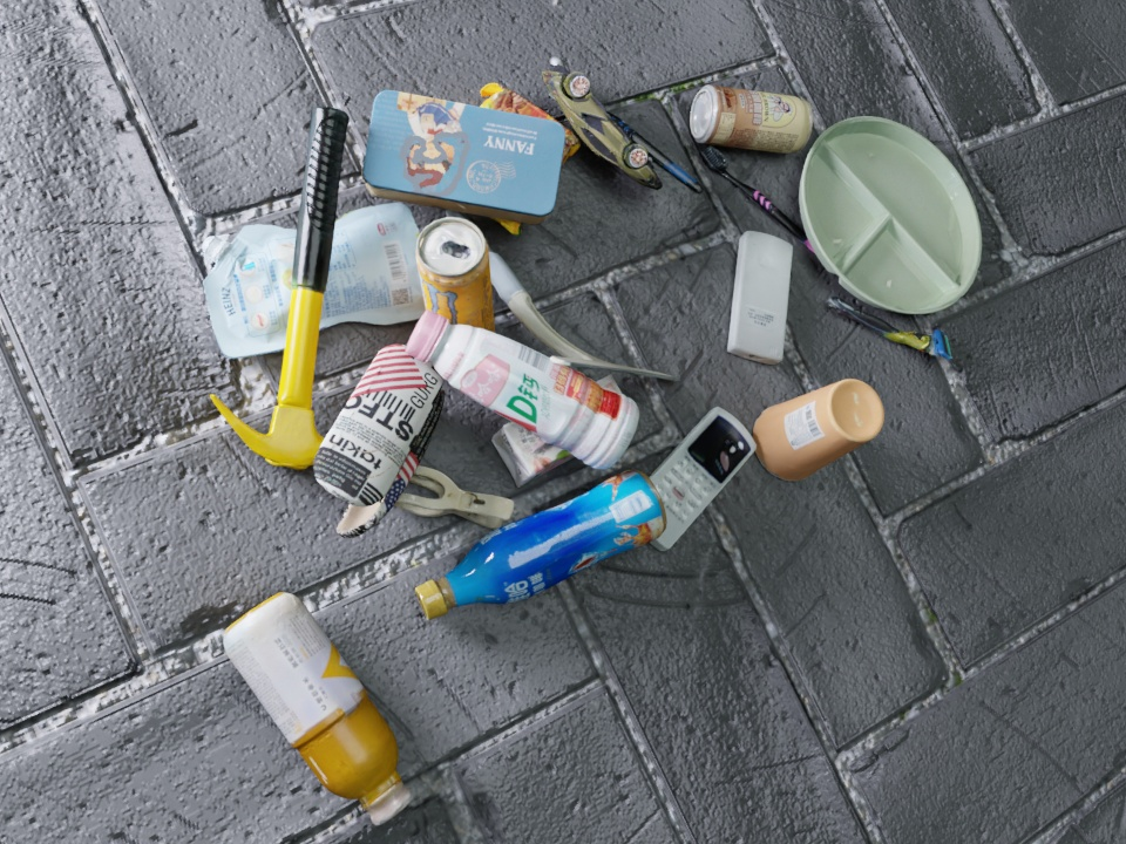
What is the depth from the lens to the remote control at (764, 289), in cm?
108.4
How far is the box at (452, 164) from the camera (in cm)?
94.8
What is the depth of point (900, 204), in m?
1.141
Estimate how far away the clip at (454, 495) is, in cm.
91.6
